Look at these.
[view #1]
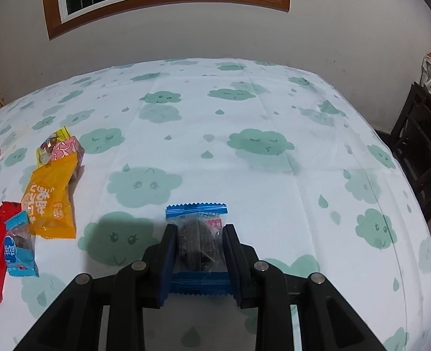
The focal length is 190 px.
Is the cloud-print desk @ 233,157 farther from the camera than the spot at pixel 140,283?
yes
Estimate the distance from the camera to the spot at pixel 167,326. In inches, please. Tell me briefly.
Maybe 3.4 inches.
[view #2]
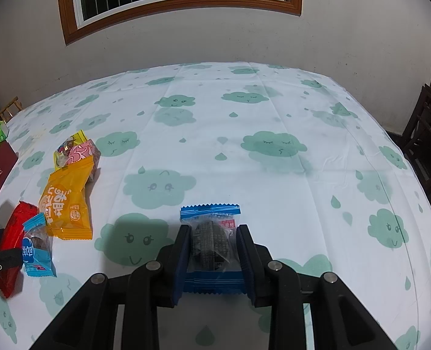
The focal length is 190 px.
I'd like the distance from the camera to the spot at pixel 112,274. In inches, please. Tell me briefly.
Its depth is about 4.2 inches.
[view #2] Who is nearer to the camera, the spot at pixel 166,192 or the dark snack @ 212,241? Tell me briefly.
The dark snack @ 212,241.
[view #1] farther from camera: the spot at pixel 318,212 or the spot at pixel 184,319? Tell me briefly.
Farther: the spot at pixel 318,212
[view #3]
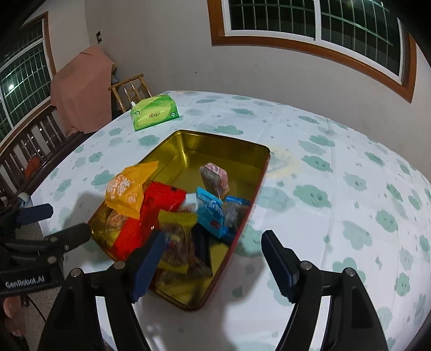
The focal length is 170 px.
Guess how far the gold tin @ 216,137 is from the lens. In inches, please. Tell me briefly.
Around 10.8 inches.
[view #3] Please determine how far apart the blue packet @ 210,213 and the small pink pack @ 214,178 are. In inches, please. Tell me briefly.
~1.8 inches
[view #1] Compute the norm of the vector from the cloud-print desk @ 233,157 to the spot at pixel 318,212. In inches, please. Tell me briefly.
Close to 3.7 inches.
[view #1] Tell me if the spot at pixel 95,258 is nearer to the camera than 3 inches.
no
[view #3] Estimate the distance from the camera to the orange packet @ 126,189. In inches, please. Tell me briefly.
Approximately 7.0 inches.
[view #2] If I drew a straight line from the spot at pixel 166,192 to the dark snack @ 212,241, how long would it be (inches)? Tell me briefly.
About 2.7 inches.
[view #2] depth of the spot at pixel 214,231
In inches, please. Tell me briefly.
4.3 inches from the camera.
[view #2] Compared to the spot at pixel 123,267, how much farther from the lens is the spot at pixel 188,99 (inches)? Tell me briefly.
6.4 inches.
